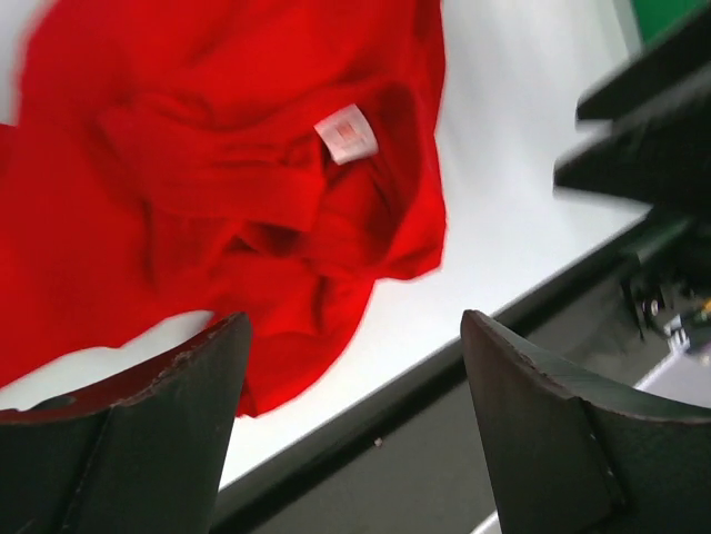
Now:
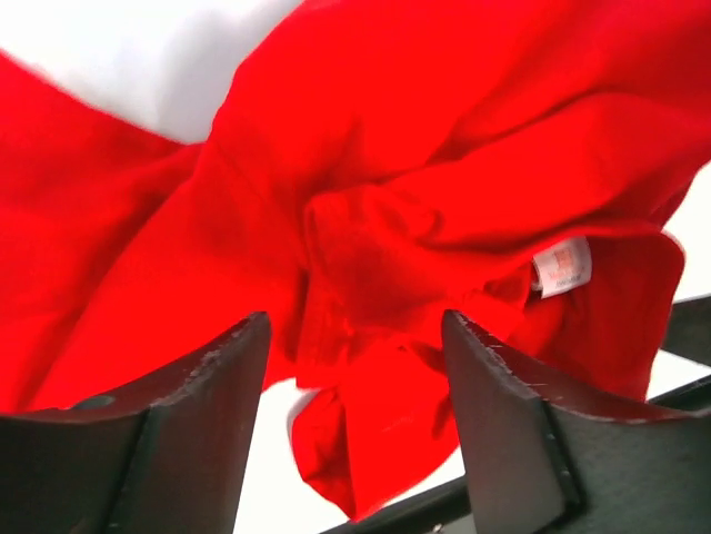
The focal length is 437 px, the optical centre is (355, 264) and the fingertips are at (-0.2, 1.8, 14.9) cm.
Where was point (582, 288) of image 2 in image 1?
[378, 153]
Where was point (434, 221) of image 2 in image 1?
[205, 107]
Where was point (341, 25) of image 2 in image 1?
out of view
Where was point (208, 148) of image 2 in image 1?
[23, 106]
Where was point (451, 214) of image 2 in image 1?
[214, 98]
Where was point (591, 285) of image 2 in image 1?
[380, 146]
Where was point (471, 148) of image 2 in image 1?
[217, 43]
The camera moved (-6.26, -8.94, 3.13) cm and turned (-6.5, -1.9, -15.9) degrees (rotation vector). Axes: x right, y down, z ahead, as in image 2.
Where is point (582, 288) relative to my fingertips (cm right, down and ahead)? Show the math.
In image 1: (378, 153)
Lens distortion: small
Without the rotation = (378, 153) rotated by (6.5, 1.9, 15.9) degrees = (431, 112)
Parallax in y = 112 - 288 = -176 px
Pixels from centre = 112 - 264 = -152 px
Depth = (focal length · move down - pixels from centre · move ahead) / parallax = (437 · (-8.94) - (-152) · 3.13) / (-176) = (-3906.78 - (-475.76)) / (-176) = -3431.02 / (-176) = 19.5 cm
Right of the camera ≈ 10.3 cm
Down from the camera ≈ 1.1 cm
From the fingertips = (right, down, depth) - fingertips = (10.3, 1.1, 19.5) - (-0.2, 1.8, 14.9) = (10.5, -0.7, 4.6) cm
Between the fingers? no
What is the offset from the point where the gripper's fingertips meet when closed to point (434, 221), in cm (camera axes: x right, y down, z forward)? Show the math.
In image 1: (205, 107)
Lens distortion: small
Without the rotation = (205, 107) rotated by (6.5, 1.9, 15.9) degrees = (271, 15)
Parallax in y = 15 - 221 = -206 px
Pixels from centre = 15 - 264 = -249 px
Depth = (focal length · move down - pixels from centre · move ahead) / parallax = (437 · (-8.94) - (-249) · 3.13) / (-206) = (-3906.78 - (-779.37)) / (-206) = -3127.41 / (-206) = 15.2 cm
Right of the camera = (x - centre x) · depth / focal length = (434 - 355) · 15.2 / 437 = 2.7 cm
Down from the camera = (y - centre y) · depth / focal length = (221 - 264) · 15.2 / 437 = -1.5 cm
From the fingertips = (right, down, depth) - fingertips = (2.7, -1.5, 15.2) - (-0.2, 1.8, 14.9) = (2.9, -3.3, 0.3) cm
Between the fingers? no
